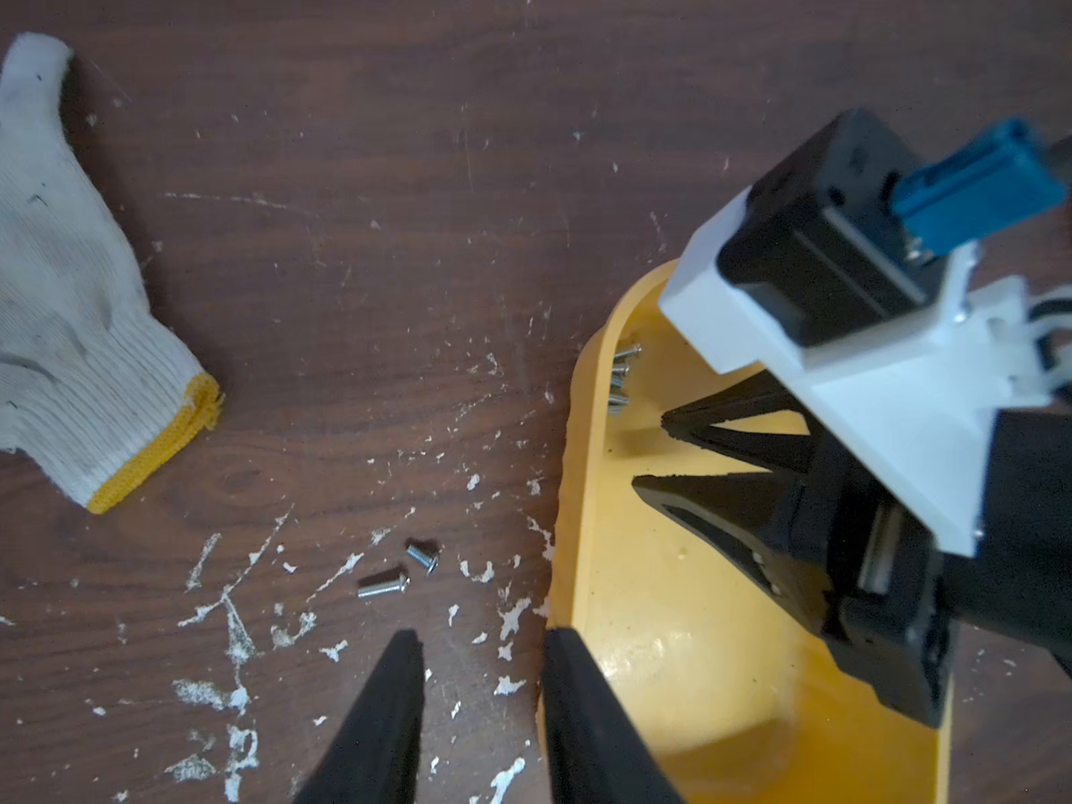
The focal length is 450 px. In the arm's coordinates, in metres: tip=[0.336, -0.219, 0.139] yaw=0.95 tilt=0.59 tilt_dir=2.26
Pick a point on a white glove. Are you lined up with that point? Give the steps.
White glove: at (14, 350)
Where the gripper would land: (432, 535)
Error right in the picture ≈ -0.175 m
Error up in the picture ≈ 0.078 m
Picture right, in the arm's axes = (cos(yaw), sin(yaw)) = (cos(0.95), sin(0.95)) = (0.582, 0.813)
Picture up, in the arm's axes = (-sin(yaw), cos(yaw)) = (-0.813, 0.582)
Move = error right × picture right + error up × picture up = -0.175 × (0.582, 0.813) + 0.078 × (-0.813, 0.582) = (-0.165, -0.097) m
Target = tip + move = (0.336, -0.219) + (-0.165, -0.097) = (0.171, -0.316) m
Distance to move = √((-0.165)² + (-0.097)²) = 0.191 m
Lined up (within 0.02 m)? 0.191 ≥ 0.02, so no
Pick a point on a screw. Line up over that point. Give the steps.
Screw: at (394, 584)
Where the gripper would land: (432, 535)
Error right in the picture ≈ -0.018 m
Error up in the picture ≈ -0.019 m
Picture right, in the arm's axes = (cos(yaw), sin(yaw)) = (cos(0.95), sin(0.95)) = (0.582, 0.813)
Picture up, in the arm's axes = (-sin(yaw), cos(yaw)) = (-0.813, 0.582)
Move = error right × picture right + error up × picture up = -0.018 × (0.582, 0.813) + (-0.019) × (-0.813, 0.582) = (0.005, -0.026) m
Target = tip + move = (0.336, -0.219) + (0.005, -0.026) = (0.341, -0.245) m
Distance to move = √(0.005² + (-0.026)²) = 0.026 m
Lined up already (within 0.02 m)? 0.026 ≥ 0.02, so no
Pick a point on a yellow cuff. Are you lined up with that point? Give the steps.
Yellow cuff: at (202, 406)
Where the gripper would land: (432, 535)
Error right in the picture ≈ -0.102 m
Error up in the picture ≈ 0.057 m
Picture right, in the arm's axes = (cos(yaw), sin(yaw)) = (cos(0.95), sin(0.95)) = (0.582, 0.813)
Picture up, in the arm's axes = (-sin(yaw), cos(yaw)) = (-0.813, 0.582)
Move = error right × picture right + error up × picture up = -0.102 × (0.582, 0.813) + 0.057 × (-0.813, 0.582) = (-0.106, -0.050) m
Target = tip + move = (0.336, -0.219) + (-0.106, -0.050) = (0.230, -0.269) m
Distance to move = √((-0.106)² + (-0.050)²) = 0.117 m
Lined up (within 0.02 m)? 0.117 ≥ 0.02, so no
